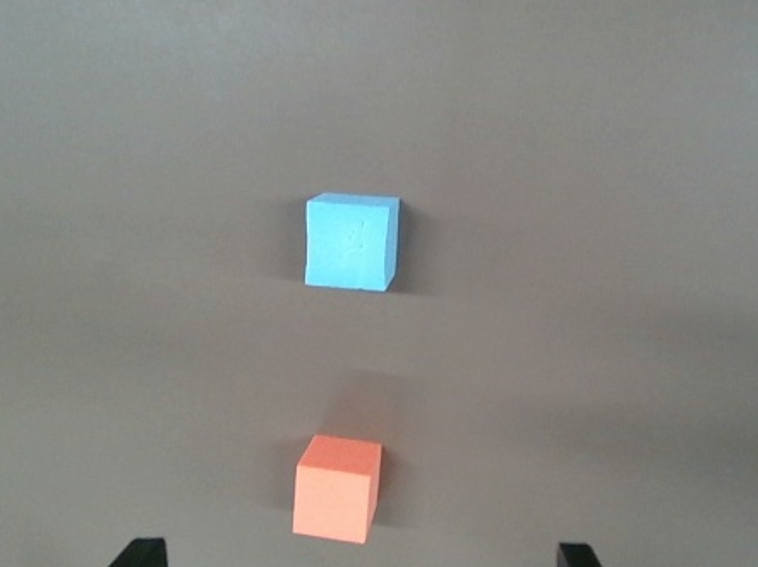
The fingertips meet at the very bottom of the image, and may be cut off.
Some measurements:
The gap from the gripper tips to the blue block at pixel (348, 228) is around 321 millimeters.
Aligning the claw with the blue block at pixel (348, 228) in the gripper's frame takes 30 millimeters left and 85 millimeters up.
